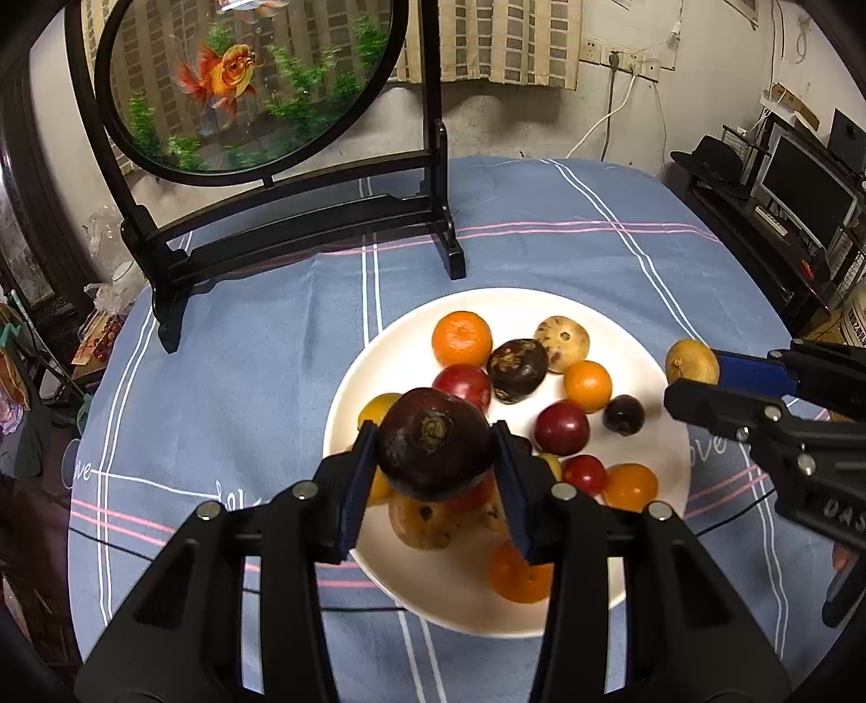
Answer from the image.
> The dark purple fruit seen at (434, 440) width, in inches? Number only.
1.6
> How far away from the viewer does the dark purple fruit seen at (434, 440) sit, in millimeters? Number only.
105
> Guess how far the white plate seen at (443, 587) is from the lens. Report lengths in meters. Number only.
0.159
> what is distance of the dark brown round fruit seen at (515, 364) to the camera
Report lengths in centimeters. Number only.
22.6
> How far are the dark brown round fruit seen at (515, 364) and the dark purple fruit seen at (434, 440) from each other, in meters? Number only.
0.134
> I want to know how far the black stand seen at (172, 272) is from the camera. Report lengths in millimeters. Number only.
304
